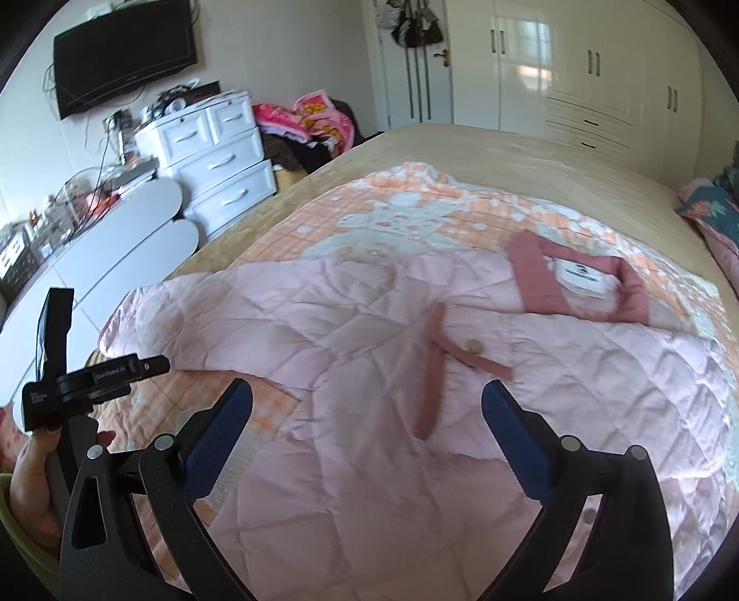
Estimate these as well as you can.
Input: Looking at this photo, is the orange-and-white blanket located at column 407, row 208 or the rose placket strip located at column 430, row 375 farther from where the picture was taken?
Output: The orange-and-white blanket, I'd say.
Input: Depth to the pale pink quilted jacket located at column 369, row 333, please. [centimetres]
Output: 27.7 centimetres, roughly.
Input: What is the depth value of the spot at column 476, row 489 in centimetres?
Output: The spot at column 476, row 489 sits about 16.6 centimetres away.
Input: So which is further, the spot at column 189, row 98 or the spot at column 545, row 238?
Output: That's the spot at column 189, row 98.
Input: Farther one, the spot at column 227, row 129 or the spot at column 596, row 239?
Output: The spot at column 227, row 129 lies farther out.
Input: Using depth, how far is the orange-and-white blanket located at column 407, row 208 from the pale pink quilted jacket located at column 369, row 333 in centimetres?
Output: Best guess: 32.9 centimetres.
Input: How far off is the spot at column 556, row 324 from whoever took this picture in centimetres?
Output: Its depth is about 23.4 centimetres.
